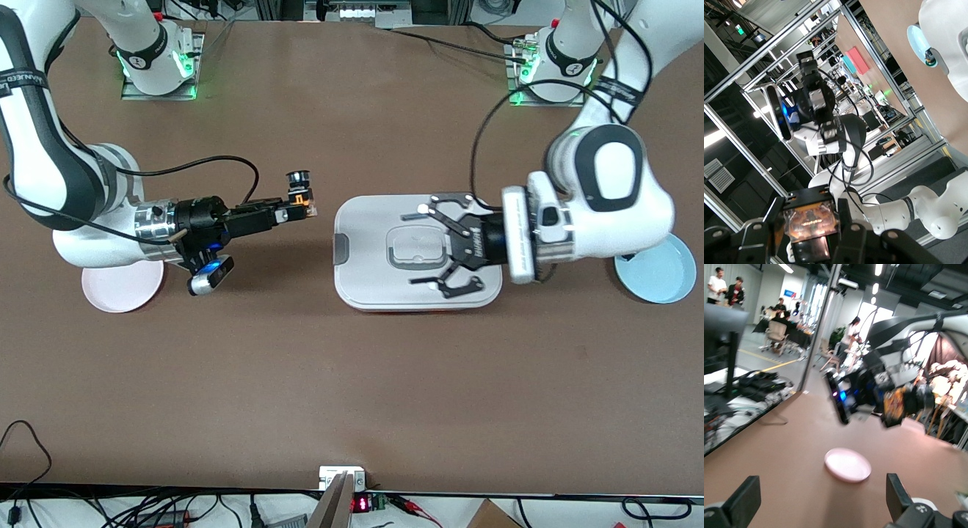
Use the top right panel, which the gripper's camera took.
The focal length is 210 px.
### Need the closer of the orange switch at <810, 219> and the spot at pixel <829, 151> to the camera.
orange switch at <810, 219>

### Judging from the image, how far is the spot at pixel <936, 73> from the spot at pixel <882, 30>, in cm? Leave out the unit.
45.5

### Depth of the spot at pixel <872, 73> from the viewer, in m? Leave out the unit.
2.504

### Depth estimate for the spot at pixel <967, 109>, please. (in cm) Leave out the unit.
86.5

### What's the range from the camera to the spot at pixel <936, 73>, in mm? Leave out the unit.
916

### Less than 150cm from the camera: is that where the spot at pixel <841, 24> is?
no

